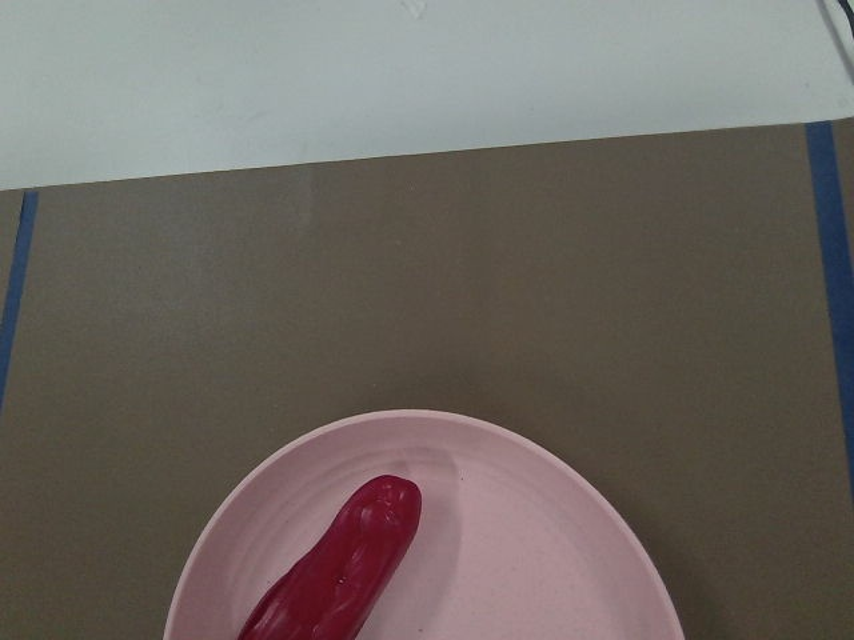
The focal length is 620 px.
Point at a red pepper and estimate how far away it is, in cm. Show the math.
Position in the image: (322, 600)
Opposite edges: (312, 550), (374, 603)
Apparent size = √((374 - 312)² + (603 - 550)²) = 82 px
Real size ≈ 3.1 cm
Distance from the camera = focal length · real size / apparent size = 620 · 3.1 / 82 = 23.4 cm
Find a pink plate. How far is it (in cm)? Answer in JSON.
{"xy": [521, 554], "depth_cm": 24.7}
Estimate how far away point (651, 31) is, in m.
0.39
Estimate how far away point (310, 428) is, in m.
0.29
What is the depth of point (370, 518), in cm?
24.1
